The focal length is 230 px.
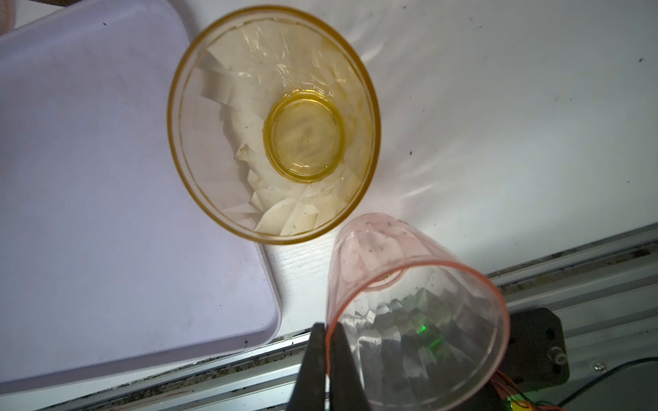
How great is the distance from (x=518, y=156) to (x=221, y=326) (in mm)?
282

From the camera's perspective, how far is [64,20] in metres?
0.16

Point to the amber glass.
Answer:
[274, 124]

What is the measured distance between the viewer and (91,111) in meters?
0.18

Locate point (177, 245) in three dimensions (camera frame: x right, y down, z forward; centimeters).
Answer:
(-13.1, 3.6, 20.0)

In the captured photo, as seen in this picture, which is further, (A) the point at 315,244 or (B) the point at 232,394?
(B) the point at 232,394

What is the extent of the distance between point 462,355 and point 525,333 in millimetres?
56

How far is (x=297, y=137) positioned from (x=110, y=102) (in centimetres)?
14.5

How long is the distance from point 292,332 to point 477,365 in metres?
0.15

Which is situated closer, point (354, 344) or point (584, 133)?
point (354, 344)

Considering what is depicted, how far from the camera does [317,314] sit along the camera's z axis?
0.21 meters

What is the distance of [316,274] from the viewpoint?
7.93 inches

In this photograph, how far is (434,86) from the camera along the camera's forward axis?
16.2 cm

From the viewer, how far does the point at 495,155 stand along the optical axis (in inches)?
6.70

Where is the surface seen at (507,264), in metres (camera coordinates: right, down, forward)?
(0.147, 0.049, 0.190)

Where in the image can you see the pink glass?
(416, 313)

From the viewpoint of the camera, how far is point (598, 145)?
0.538ft

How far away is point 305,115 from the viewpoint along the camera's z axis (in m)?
0.17

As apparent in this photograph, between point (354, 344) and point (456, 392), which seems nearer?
point (354, 344)
